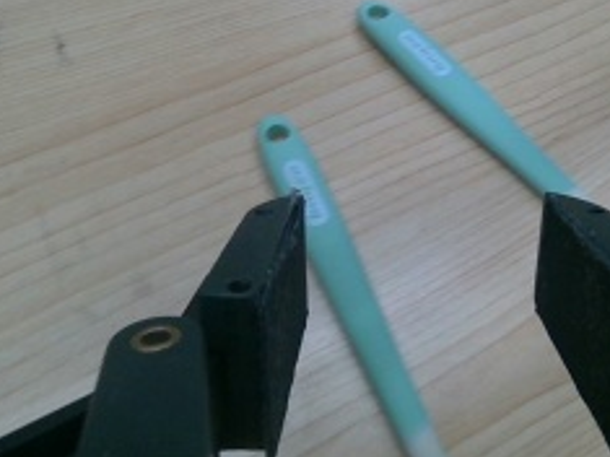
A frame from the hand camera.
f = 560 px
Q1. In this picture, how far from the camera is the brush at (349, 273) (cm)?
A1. Around 16.2cm.

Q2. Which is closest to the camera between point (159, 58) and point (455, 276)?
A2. Point (455, 276).

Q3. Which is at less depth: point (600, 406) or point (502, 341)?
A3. Point (600, 406).

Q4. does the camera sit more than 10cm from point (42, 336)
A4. Yes.

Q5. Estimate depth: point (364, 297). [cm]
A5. Around 15.9cm.

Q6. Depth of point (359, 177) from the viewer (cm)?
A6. Around 18.3cm.

